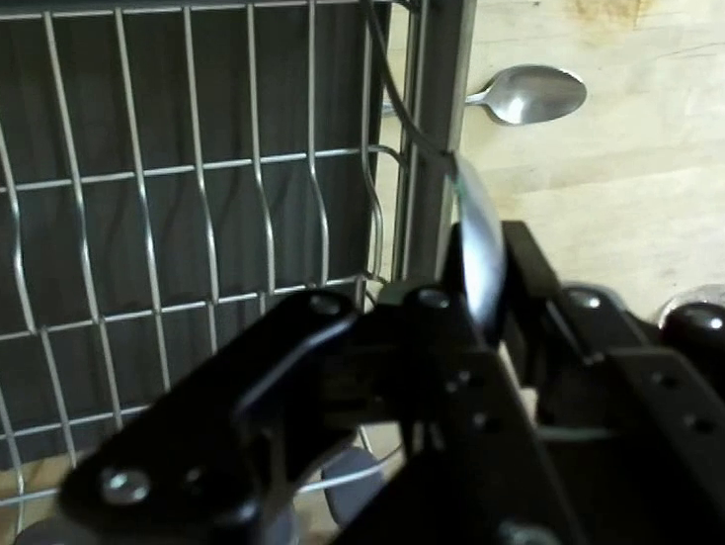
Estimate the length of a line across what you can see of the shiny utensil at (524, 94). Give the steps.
Physical size: about 3.9 cm
Endpoints: (522, 66), (528, 124)
Size in pixels = sqrt((528 - 522)^2 + (124 - 66)^2) = 58 px
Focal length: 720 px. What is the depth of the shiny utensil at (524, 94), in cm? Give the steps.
Distance = focal length * physical size / size in pixels = 720 * 3.9 / 58 = 48.4 cm
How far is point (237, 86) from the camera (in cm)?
36.4
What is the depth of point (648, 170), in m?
0.557
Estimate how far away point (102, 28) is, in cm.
33.1
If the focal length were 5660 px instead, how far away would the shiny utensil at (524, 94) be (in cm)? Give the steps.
Distance = focal length * physical size / size in pixels = 5660 * 3.9 / 58 = 380.6 cm
